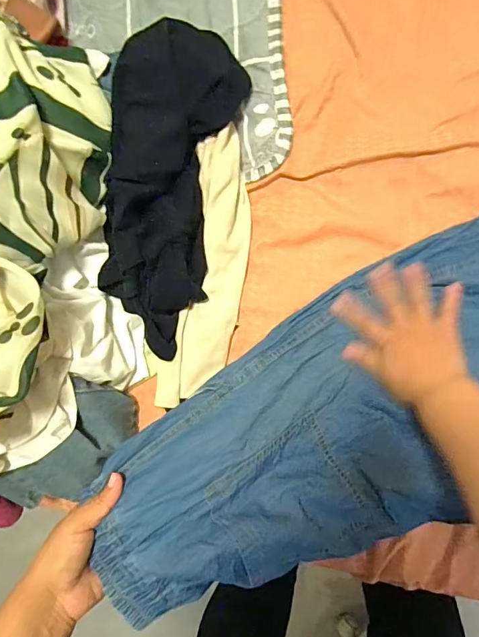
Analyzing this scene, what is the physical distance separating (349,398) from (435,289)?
0.158m

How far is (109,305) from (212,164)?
0.207 m

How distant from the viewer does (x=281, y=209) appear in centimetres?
52.0

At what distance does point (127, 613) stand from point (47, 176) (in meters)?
0.428

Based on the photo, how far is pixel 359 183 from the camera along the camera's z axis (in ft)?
1.679

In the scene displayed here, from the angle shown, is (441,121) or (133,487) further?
(441,121)

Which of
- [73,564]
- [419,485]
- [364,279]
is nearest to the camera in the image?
[73,564]

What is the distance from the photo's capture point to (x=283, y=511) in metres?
0.422

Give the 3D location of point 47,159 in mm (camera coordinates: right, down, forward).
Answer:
(-195, -162, 427)

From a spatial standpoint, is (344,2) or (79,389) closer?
(79,389)

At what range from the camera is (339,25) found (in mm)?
515

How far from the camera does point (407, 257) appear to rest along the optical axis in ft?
1.623

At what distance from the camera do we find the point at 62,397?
45.6 cm

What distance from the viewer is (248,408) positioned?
1.454 ft

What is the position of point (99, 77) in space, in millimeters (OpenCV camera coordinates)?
(-158, -271, 472)

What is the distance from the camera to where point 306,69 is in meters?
0.518

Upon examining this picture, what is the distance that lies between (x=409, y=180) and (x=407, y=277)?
0.119m

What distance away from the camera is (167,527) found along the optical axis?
38.2 centimetres

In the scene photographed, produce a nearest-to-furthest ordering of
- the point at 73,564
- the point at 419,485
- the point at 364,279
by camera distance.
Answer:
the point at 73,564 < the point at 419,485 < the point at 364,279

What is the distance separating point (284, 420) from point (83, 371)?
0.225 m

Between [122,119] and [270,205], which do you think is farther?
[270,205]

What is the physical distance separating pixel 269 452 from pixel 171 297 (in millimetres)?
202

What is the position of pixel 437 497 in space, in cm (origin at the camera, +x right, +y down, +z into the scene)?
(21.2, 19.2, 45.2)
